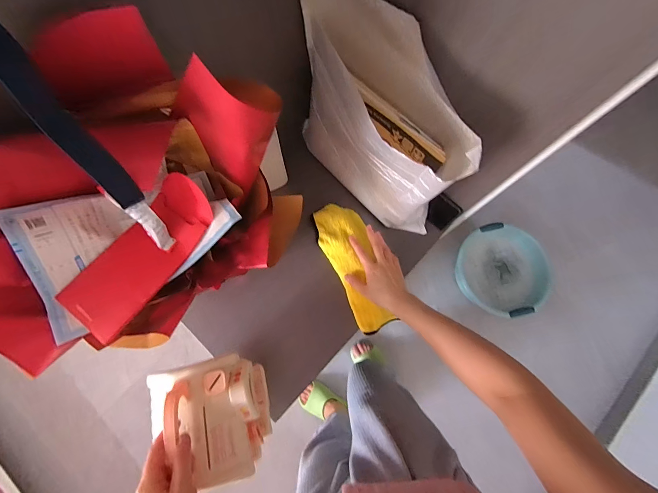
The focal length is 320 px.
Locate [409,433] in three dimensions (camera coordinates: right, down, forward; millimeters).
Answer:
(139, 324, 544)

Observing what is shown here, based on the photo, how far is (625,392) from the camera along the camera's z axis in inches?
47.42

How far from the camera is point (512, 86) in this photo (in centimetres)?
41.3

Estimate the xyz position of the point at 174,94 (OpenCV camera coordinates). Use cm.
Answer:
(-17.4, -17.1, 35.5)

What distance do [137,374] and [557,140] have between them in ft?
4.82

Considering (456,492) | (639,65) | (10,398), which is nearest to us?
(639,65)

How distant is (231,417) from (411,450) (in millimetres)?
284

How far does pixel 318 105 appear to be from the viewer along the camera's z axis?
616mm

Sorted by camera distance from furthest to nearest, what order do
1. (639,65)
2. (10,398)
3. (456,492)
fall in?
(10,398)
(456,492)
(639,65)

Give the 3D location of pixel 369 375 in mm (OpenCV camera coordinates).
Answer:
(96, 308, 751)

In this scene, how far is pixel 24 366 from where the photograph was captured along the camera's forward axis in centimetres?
35.8

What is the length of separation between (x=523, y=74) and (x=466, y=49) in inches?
3.11

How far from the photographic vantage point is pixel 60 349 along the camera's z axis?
397mm

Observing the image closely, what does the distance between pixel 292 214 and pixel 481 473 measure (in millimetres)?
1215

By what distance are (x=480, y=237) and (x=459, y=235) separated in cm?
8.3

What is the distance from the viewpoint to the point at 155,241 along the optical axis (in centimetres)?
40.5

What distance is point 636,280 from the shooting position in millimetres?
1331

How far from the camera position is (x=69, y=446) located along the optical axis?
124.7 cm

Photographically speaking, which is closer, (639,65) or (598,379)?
(639,65)

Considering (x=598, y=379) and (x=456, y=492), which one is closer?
(x=456, y=492)

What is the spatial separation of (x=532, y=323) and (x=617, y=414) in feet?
1.39

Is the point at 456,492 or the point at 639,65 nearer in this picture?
the point at 639,65

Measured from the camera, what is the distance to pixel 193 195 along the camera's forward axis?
0.42 metres
